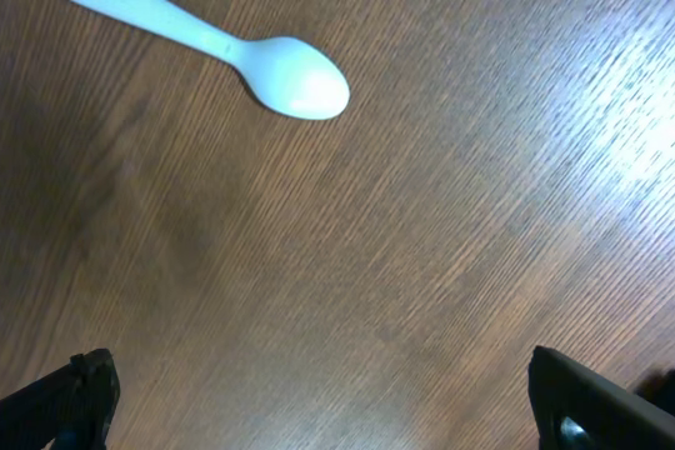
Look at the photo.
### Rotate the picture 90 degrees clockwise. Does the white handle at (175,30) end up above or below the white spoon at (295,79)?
above

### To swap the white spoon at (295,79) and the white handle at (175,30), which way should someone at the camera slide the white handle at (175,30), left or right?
right

